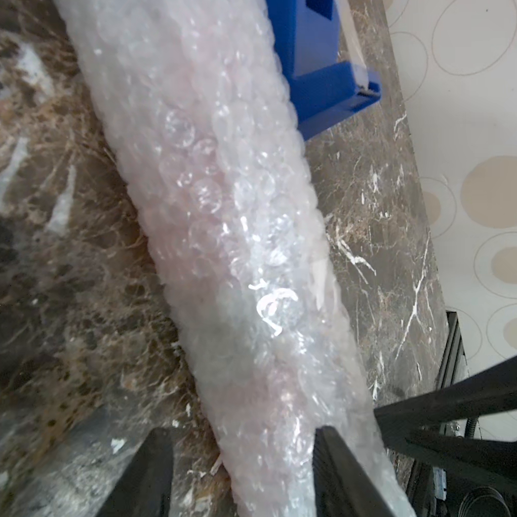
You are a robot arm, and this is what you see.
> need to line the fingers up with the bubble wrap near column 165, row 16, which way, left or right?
left
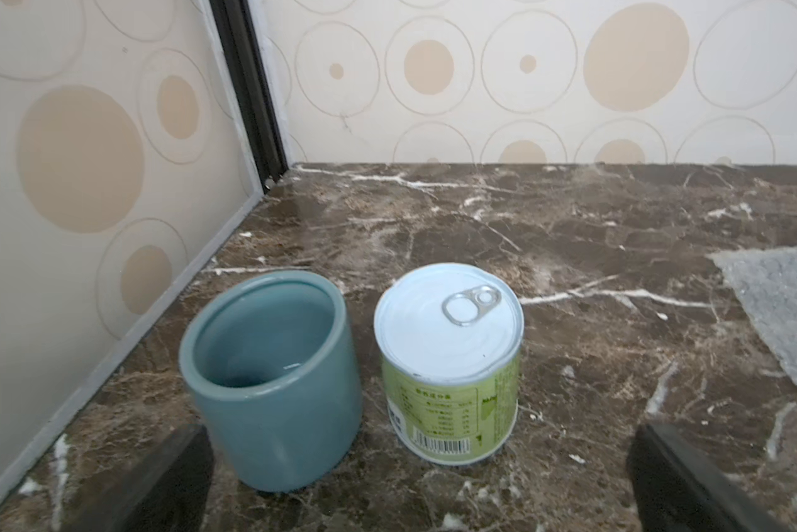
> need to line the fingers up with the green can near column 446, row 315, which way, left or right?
right
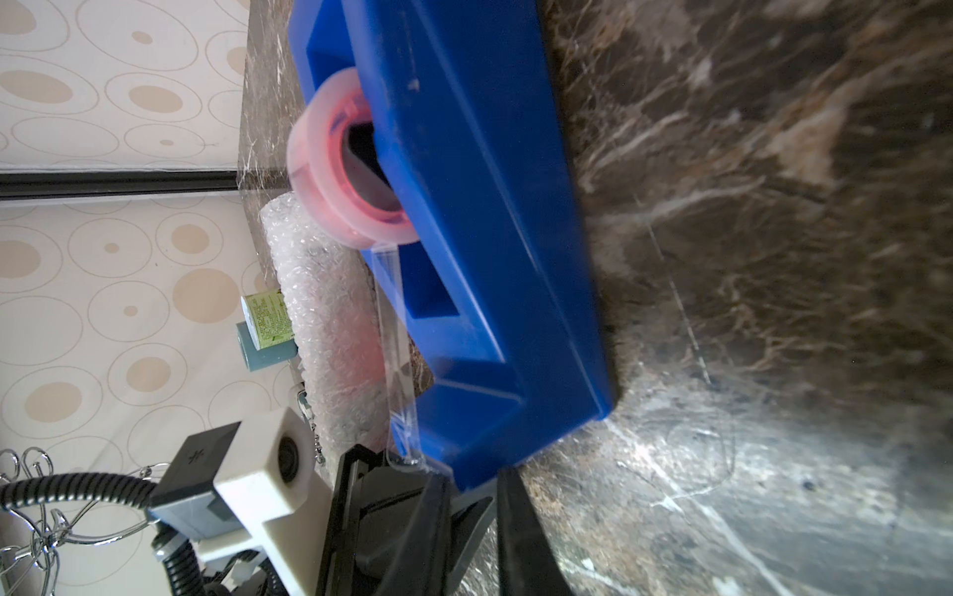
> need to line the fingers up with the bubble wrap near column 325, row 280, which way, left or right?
left
